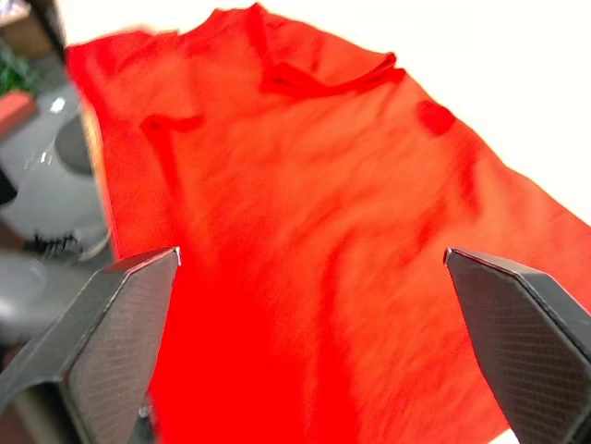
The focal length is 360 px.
### Give an estimate of the distance between the surface at (x=190, y=84) and the surface at (x=304, y=70). [cm] Just the number.
10.4

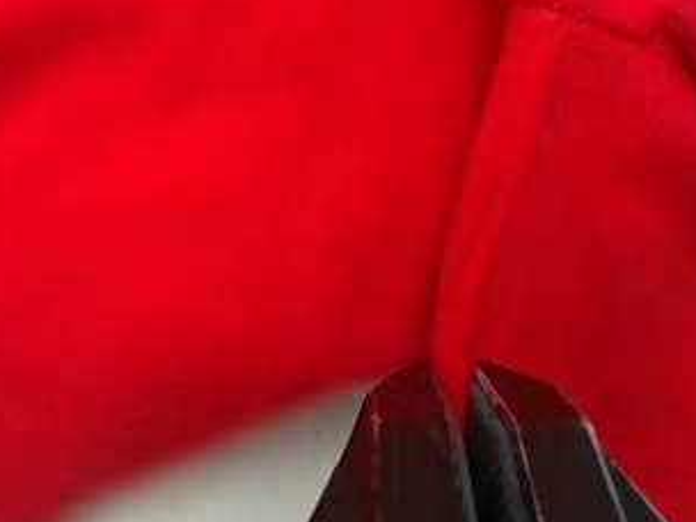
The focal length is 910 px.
### Give an estimate of the distance between the surface at (x=390, y=454) and the surface at (x=628, y=209). [cm] Just the number.
5.3

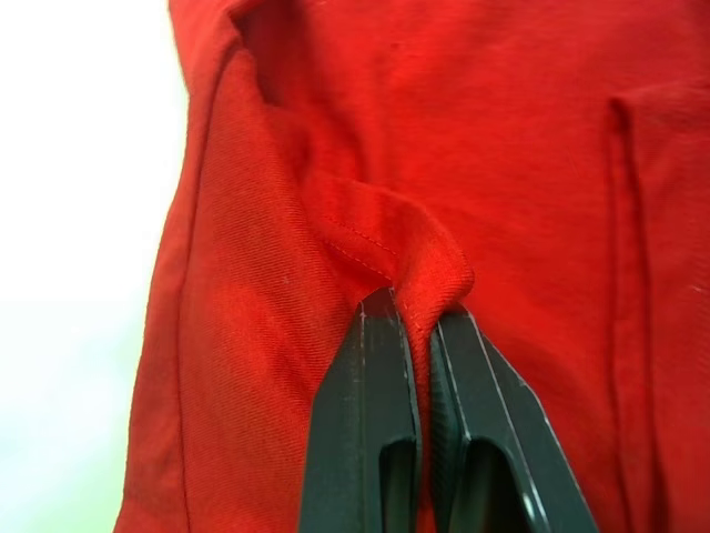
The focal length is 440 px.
### Give an estimate of the distance between the surface at (x=188, y=361) and the surface at (x=490, y=149). [cm] Just the number.
9.6

